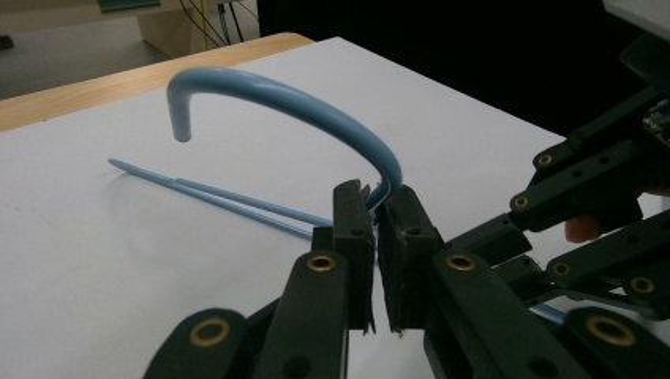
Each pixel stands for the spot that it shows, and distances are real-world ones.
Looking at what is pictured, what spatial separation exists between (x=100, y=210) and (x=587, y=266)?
27.5 centimetres

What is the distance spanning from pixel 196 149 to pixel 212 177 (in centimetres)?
4.1

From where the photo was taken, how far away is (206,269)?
0.214 meters

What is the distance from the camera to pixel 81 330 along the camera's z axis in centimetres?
17.8

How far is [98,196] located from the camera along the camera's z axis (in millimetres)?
244

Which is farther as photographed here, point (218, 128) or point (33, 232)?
point (218, 128)

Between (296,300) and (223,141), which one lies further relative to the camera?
(223,141)

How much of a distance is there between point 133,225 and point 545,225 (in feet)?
0.800

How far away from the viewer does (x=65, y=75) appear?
142.3 cm

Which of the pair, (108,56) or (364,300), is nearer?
(364,300)

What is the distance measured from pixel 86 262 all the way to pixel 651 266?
0.271m

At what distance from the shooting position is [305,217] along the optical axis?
25.6 centimetres

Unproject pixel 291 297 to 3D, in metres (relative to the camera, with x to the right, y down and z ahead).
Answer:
(-0.008, 0.019, 0.062)

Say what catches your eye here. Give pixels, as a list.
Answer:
- blue hanger [293,98]

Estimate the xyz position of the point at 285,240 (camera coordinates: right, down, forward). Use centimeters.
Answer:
(-3.5, 3.6, 23.8)

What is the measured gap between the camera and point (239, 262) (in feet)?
0.722

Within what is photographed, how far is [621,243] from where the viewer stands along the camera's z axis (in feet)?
0.362

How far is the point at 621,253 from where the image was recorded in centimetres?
11.0
